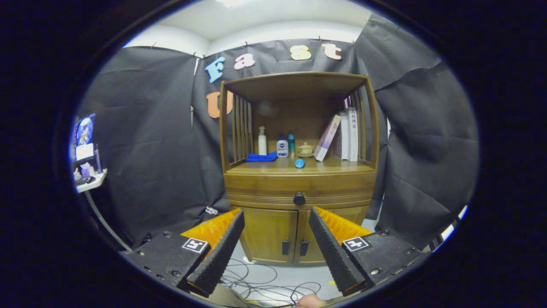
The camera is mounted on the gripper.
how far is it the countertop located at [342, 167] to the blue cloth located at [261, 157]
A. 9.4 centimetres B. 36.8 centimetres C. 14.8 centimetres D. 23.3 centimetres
B. 36.8 centimetres

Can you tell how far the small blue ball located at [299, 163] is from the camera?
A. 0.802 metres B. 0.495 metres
B. 0.495 metres

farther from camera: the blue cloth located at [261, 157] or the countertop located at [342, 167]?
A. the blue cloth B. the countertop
A. the blue cloth

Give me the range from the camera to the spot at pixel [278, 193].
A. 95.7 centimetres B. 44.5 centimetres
B. 44.5 centimetres

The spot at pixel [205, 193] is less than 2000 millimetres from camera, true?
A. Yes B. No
A. Yes

